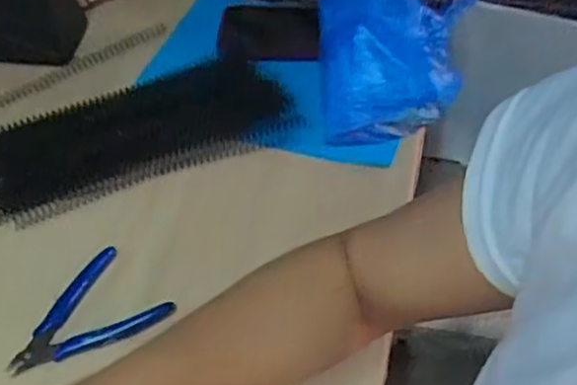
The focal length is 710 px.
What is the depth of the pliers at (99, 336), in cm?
54.2
